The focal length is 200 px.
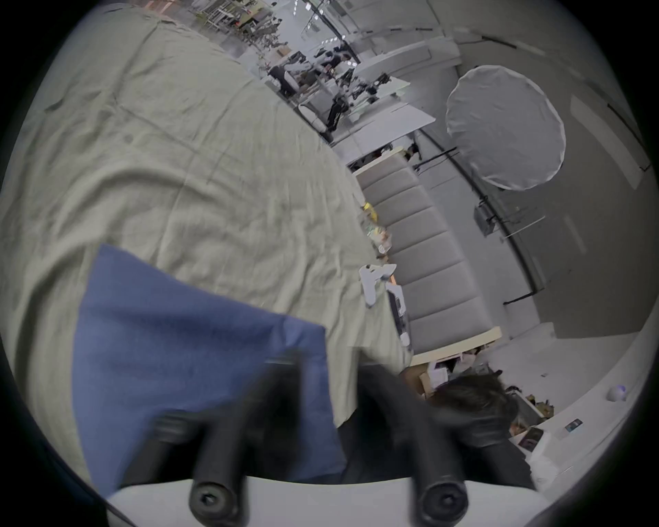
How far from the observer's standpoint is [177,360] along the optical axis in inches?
4.22

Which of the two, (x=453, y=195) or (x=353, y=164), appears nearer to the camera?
(x=353, y=164)

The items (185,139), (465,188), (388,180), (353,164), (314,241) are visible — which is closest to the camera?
(185,139)

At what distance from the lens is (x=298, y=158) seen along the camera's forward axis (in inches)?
19.88

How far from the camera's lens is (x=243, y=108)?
1.135 ft

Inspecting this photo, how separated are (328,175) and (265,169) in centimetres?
39.9

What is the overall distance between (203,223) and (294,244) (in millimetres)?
161

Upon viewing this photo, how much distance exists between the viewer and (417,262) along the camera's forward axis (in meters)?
0.826

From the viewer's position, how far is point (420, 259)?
0.820 m

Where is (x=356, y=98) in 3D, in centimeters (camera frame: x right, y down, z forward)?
(34.0, -211.8, 189.1)

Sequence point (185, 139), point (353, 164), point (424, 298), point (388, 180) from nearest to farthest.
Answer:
point (185, 139), point (424, 298), point (388, 180), point (353, 164)

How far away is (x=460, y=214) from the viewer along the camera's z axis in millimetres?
5942

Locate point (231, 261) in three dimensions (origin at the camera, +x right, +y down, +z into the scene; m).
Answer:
(-0.108, -0.004, 0.198)

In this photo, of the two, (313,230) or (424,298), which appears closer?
(313,230)

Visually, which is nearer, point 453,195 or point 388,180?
point 388,180

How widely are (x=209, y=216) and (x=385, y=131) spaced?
319.1 cm

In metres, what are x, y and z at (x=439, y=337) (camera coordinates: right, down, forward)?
(0.455, 0.302, 0.690)

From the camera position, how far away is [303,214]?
39.1 cm

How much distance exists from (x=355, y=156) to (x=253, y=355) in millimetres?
3045

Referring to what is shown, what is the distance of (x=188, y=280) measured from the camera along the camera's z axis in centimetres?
14.5

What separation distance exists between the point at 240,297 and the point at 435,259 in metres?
0.818

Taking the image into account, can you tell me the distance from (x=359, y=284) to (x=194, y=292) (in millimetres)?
401

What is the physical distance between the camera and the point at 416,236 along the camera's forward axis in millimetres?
858
